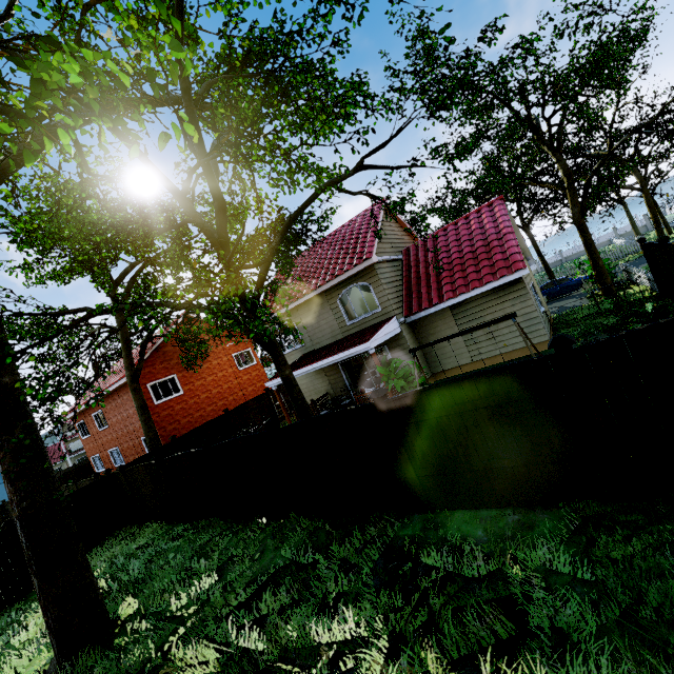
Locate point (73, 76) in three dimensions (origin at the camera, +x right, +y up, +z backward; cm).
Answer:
(-286, 282, -365)

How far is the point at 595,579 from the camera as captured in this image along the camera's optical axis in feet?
12.8

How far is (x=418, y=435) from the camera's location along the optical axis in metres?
6.09

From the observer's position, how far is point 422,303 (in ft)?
49.2

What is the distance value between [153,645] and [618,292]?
22147mm

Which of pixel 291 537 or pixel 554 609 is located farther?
pixel 291 537

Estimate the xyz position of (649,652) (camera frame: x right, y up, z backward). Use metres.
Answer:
(2.73, -2.76, -2.95)

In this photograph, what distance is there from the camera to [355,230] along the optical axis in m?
17.5

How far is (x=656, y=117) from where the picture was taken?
1373 centimetres

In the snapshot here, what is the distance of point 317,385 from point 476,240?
10591mm

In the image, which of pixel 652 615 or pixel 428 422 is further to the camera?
pixel 428 422

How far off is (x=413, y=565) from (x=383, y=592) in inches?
26.8

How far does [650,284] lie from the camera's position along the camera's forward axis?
47.5 ft

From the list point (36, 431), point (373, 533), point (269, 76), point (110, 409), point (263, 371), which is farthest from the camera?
point (263, 371)

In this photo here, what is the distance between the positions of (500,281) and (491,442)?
9.41 metres

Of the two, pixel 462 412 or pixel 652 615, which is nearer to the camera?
pixel 652 615

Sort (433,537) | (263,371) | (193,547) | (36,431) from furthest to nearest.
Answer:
(263,371)
(193,547)
(36,431)
(433,537)

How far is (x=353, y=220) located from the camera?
18.8 m

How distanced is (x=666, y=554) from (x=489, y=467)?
215 centimetres

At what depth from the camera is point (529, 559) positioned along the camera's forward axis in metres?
4.41

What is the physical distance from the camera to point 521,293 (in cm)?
1322

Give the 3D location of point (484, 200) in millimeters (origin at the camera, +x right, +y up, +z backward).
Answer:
(8774, 8087, -19984)

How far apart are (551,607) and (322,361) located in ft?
34.7
